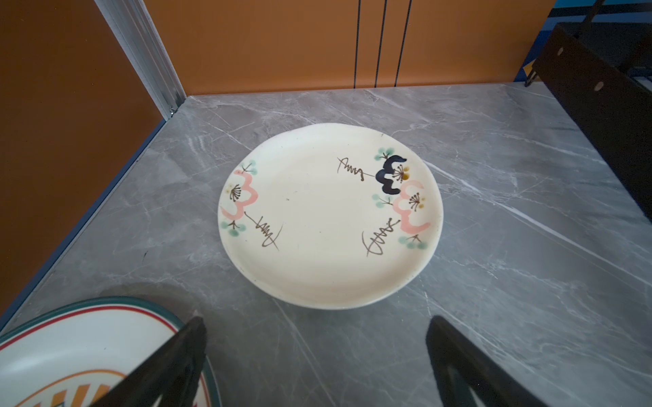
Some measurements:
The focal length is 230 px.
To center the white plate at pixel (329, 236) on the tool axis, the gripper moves 0.9 centimeters to the right and 2.6 centimeters down.
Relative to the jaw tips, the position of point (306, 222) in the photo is higher.
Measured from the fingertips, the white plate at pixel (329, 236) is 10.2 centimeters away.
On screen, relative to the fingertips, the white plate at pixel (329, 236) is higher.
